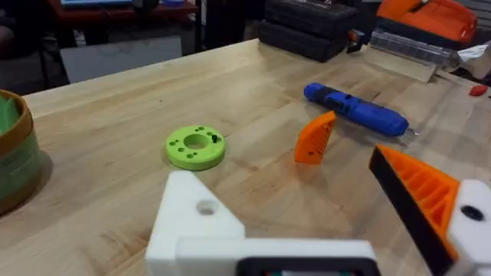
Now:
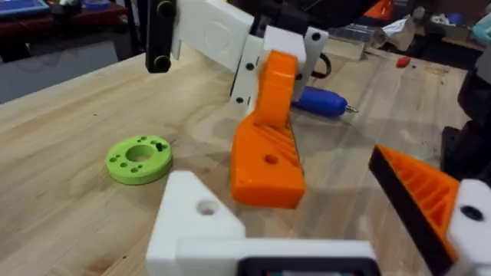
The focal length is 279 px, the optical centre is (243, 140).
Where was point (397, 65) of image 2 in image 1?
[471, 93]
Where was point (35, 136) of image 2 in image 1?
[109, 112]
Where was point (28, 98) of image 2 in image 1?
[106, 78]
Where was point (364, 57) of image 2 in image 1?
[433, 80]
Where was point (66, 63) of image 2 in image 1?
[137, 52]
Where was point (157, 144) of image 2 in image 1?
[213, 136]
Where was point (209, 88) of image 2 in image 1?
[266, 91]
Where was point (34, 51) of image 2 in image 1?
[111, 38]
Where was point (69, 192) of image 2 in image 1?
[131, 166]
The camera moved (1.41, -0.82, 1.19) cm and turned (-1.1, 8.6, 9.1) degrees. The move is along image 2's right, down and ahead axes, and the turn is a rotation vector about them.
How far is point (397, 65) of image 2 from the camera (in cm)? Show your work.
Match in image 1: (471, 93)
Lens distortion: small
Without the rotation = (471, 93) rotated by (1.1, -8.6, -9.1) degrees = (400, 63)
Disparity in x = 400 - 397 = 3 px, too small to triangulate
Depth by eye ≈ 77.6 cm
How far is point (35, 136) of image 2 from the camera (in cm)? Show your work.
Match in image 1: (109, 112)
Lens distortion: small
Without the rotation = (109, 112) rotated by (1.1, -8.6, -9.1) degrees = (49, 131)
Disparity in x = 49 - 35 = 14 px
Pixels from centre = 49 - 243 = -194 px
Depth = (focal length × move right - pixels from centre × move ahead) / disparity = (279 × 1.41 - (-194) × 1.19) / 14 = (393.39 - (-230.86)) / 14 = 624.25 / 14 = 44.6 cm
